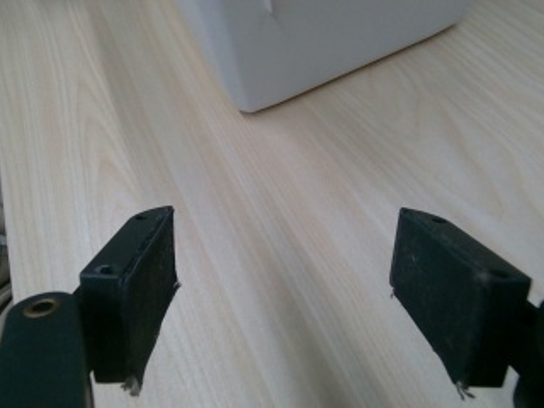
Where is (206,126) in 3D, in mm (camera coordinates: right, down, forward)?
(-41, -48, 229)

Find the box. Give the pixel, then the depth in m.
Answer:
[313,51], 0.200 m

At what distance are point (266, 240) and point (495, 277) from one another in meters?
0.13

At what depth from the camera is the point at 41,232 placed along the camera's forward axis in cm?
20.8

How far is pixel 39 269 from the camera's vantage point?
0.20m

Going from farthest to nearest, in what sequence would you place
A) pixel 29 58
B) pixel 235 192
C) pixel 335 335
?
pixel 29 58 → pixel 235 192 → pixel 335 335

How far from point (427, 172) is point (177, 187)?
13.5 centimetres

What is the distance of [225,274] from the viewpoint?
0.18 meters

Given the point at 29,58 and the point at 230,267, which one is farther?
the point at 29,58

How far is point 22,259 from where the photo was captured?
0.659 ft

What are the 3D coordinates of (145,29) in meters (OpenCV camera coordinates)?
(-0.101, -0.139, 0.288)

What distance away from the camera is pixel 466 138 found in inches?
7.92

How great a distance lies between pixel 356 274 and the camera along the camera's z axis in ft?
0.57

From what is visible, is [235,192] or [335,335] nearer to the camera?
[335,335]

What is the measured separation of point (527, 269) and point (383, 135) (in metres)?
0.09

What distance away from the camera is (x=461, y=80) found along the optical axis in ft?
0.72

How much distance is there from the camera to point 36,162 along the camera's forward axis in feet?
0.77

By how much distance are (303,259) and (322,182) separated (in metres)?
0.04
